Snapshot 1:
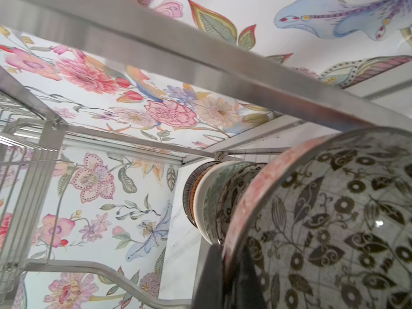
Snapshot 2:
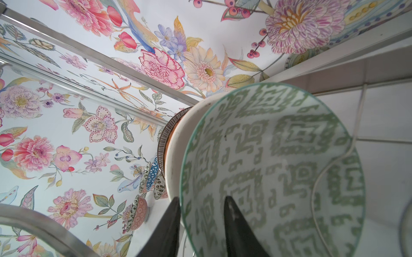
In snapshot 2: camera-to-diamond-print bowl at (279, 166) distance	129 millimetres
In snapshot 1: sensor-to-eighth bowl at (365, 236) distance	133 millimetres
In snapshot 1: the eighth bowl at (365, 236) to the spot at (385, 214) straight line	17 millimetres
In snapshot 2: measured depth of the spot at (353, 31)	173 millimetres
